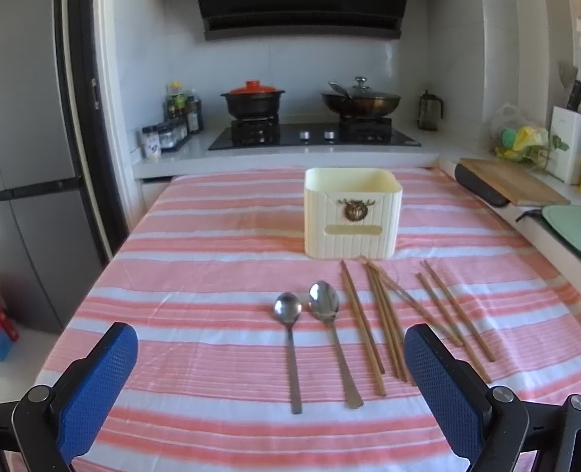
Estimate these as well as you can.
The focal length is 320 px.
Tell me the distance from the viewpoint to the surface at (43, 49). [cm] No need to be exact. About 65 cm
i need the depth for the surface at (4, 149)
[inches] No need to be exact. About 31 in
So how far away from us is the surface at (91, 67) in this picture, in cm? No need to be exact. About 70 cm
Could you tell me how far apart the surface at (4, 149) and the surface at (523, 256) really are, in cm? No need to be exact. About 161 cm
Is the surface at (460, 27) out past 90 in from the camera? No
